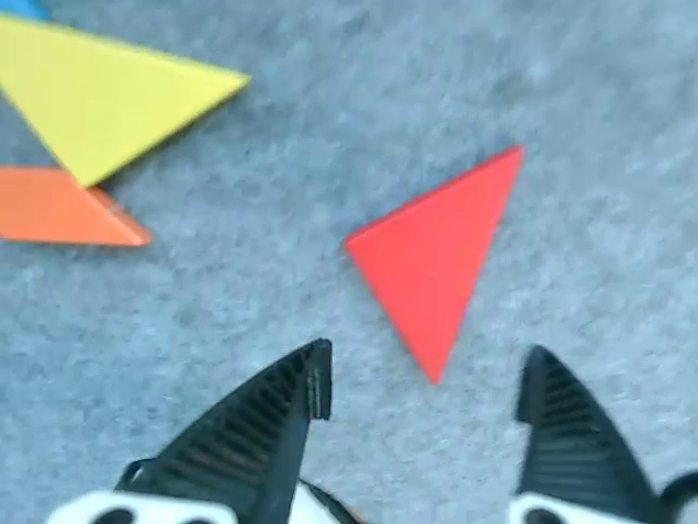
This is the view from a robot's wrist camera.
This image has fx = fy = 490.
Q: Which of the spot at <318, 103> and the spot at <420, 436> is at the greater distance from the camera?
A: The farther one is the spot at <420, 436>.
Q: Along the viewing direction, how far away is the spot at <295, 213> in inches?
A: The spot at <295, 213> sits about 6.8 inches away.
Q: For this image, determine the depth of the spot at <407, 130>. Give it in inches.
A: It's roughly 6.4 inches from the lens.
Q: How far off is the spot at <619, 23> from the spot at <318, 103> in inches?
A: Around 3.7 inches.
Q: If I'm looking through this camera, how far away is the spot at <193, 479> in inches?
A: The camera is 3.2 inches from the spot at <193, 479>.
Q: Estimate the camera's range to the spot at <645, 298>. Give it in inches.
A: It's 7.0 inches away.
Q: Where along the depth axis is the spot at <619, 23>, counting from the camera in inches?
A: It's about 5.8 inches away.
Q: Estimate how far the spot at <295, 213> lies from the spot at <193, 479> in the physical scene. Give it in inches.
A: Roughly 4.2 inches.
